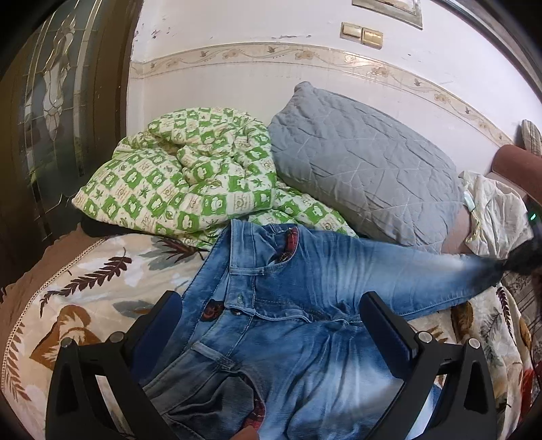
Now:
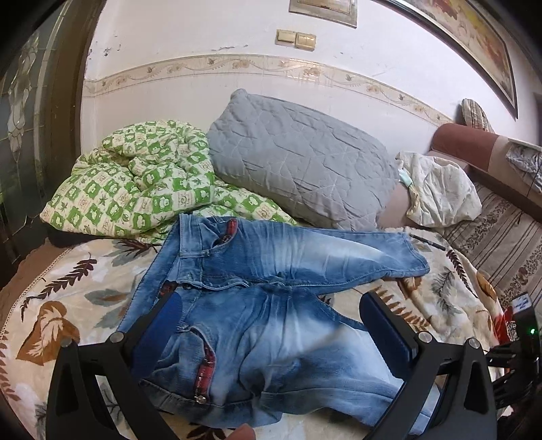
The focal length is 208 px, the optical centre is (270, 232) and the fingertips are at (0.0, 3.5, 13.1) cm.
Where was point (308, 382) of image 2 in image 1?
out of view
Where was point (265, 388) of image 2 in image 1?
out of view
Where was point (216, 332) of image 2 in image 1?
[269, 379]
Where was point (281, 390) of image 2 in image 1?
out of view
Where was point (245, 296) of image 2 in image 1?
[305, 334]
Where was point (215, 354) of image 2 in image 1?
[265, 406]
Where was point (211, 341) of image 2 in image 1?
[263, 390]
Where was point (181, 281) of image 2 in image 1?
[231, 305]
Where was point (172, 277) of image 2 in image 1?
[219, 296]
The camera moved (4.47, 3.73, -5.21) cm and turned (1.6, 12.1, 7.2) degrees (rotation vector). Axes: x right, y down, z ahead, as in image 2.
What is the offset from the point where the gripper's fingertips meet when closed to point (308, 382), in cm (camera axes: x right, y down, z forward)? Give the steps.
Same point in image 1: out of view, so can't triangulate
Estimated depth ≈ 14.6 cm
Right of the camera ≈ 3.4 cm
Down from the camera ≈ 13.2 cm
From the fingertips = (right, down, depth) - fingertips = (3.4, 13.2, 14.6) - (0.0, 3.5, 13.1) = (3.4, 9.7, 1.5) cm
Between the fingers? no
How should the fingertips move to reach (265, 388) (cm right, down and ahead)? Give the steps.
Same point in image 1: out of view, so can't triangulate
Estimated depth ≈ 15.3 cm
Right of the camera ≈ -0.5 cm
Down from the camera ≈ 14.3 cm
From the fingertips = (right, down, depth) - fingertips = (-0.5, 14.3, 15.3) - (0.0, 3.5, 13.1) = (-0.5, 10.8, 2.2) cm
Between the fingers? no
